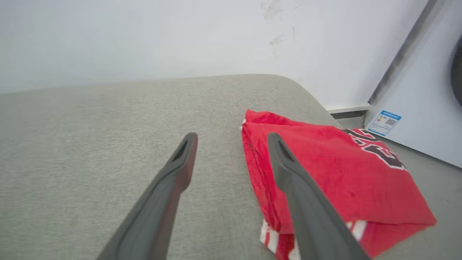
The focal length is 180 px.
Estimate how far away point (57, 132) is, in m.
0.237
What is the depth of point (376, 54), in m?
0.657
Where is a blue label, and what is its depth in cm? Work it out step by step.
Position in the image: (384, 122)
Edges: (377, 116), (391, 129)
Span in the image = √((391 - 377)² + (129 - 116)²) = 19 px
Physical span ≈ 7.6 cm
Distance = focal length × physical span / span in the image = 180 × 7.6 / 19 = 72.0 cm
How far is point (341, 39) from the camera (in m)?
0.592
